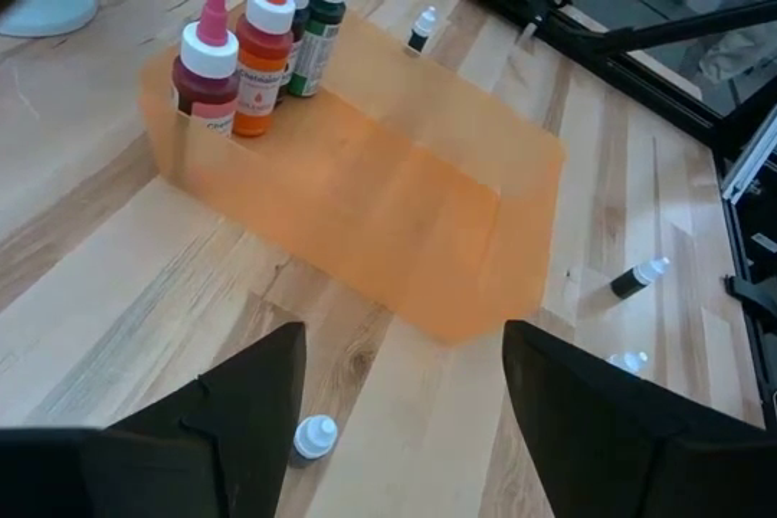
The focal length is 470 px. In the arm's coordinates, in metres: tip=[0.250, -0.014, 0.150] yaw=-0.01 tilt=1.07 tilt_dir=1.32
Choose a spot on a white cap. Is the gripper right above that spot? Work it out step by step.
White cap: at (315, 432)
Spot straight below the gripper: (257, 491)
Error right in the picture ≈ 0.015 m
Error up in the picture ≈ 0.018 m
Picture right, in the arm's axes = (cos(yaw), sin(yaw)) = (cos(-0.01), sin(-0.01)) = (1.000, -0.010)
Picture up, in the arm's axes = (-sin(yaw), cos(yaw)) = (0.010, 1.000)
Move = error right × picture right + error up × picture up = 0.015 × (1.000, -0.010) + 0.018 × (0.010, 1.000) = (0.015, 0.018) m
Target = tip + move = (0.250, -0.014) + (0.015, 0.018) = (0.265, 0.004) m
Length of the move = √(0.015² + 0.018²) = 0.023 m
Lined up (within 0.02 m)? 0.023 ≥ 0.02, so no
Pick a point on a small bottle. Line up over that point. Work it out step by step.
Small bottle: at (205, 78)
Spot straight below the gripper: (257, 491)
Error right in the picture ≈ -0.073 m
Error up in the picture ≈ 0.169 m
Picture right, in the arm's axes = (cos(yaw), sin(yaw)) = (cos(-0.01), sin(-0.01)) = (1.000, -0.010)
Picture up, in the arm's axes = (-sin(yaw), cos(yaw)) = (0.010, 1.000)
Move = error right × picture right + error up × picture up = -0.073 × (1.000, -0.010) + 0.169 × (0.010, 1.000) = (-0.071, 0.170) m
Target = tip + move = (0.250, -0.014) + (-0.071, 0.170) = (0.179, 0.156) m
Length of the move = √((-0.071)² + 0.170²) = 0.184 m
Lined up to begin with (within 0.02 m)? 0.184 ≥ 0.02, so no
